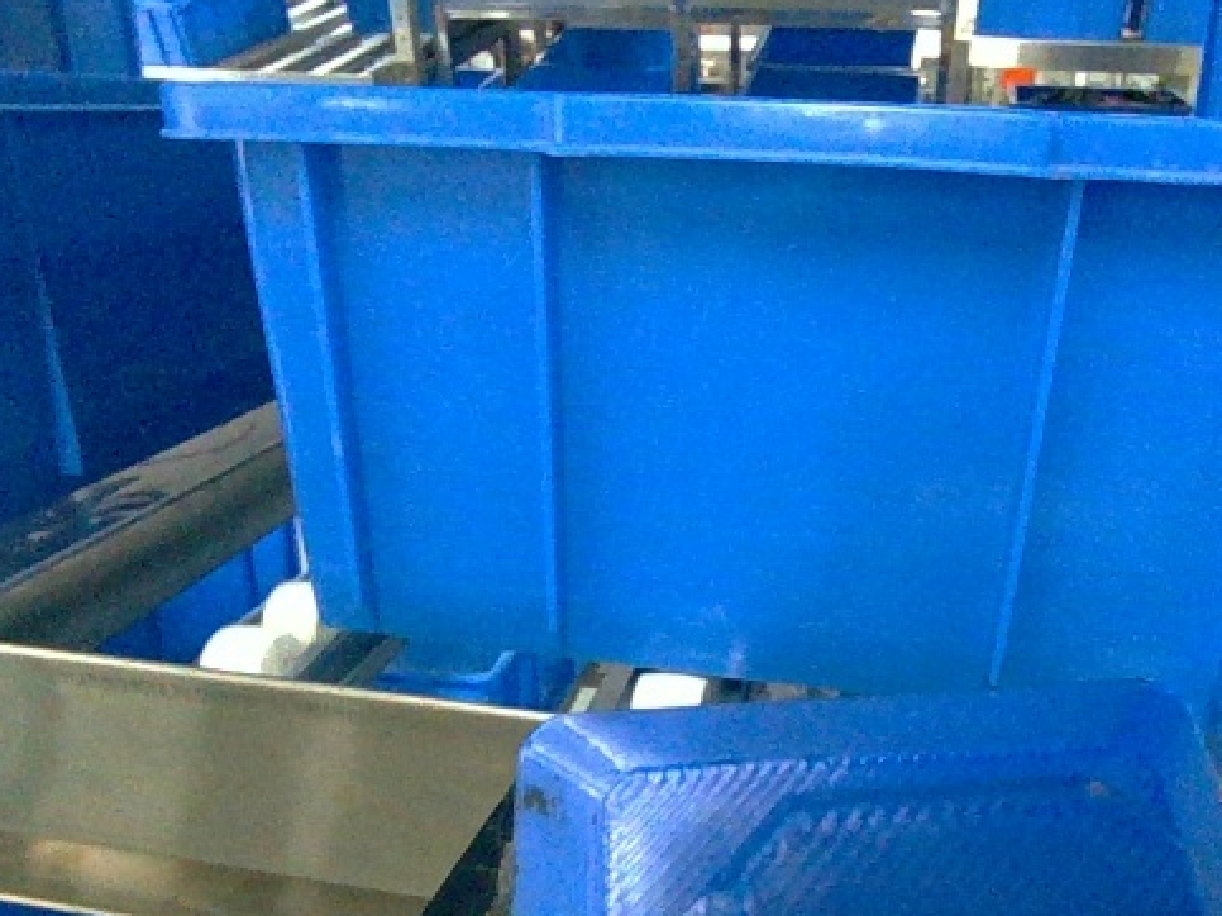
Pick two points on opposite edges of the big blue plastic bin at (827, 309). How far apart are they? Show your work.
Actual size ≈ 16.0 cm
Endpoints: (808, 681), (838, 107)
Size in the image = sqrt((838 - 808)^2 + (681 - 107)^2) = 575 px
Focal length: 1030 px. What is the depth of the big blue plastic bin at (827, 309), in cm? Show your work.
Depth = focal length * actual size / size in the image = 1030 * 16.0 / 575 = 28.7 cm
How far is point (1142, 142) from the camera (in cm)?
22.8
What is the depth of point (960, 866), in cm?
6.4
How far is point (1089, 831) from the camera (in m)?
0.065
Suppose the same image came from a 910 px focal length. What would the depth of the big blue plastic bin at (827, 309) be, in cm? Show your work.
Depth = focal length * actual size / size in the image = 910 * 16.0 / 575 = 25.3 cm
